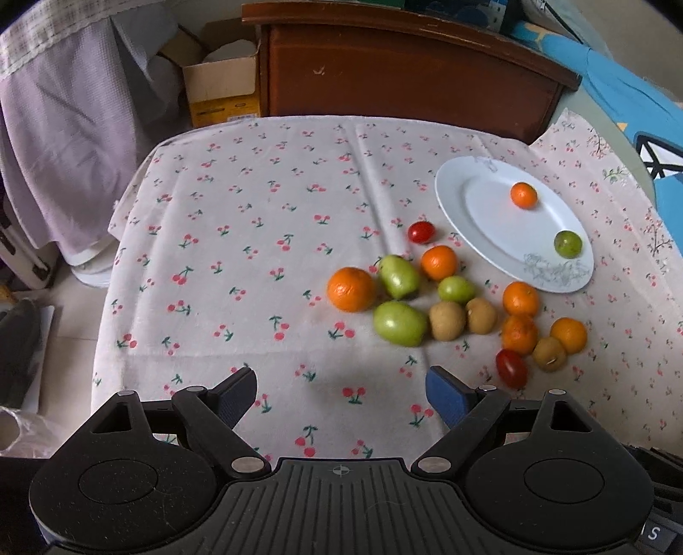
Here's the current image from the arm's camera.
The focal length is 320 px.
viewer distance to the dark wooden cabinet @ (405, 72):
34 cm
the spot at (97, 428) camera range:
6 cm
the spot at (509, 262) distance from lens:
26 cm
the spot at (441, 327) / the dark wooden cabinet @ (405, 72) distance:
34 cm
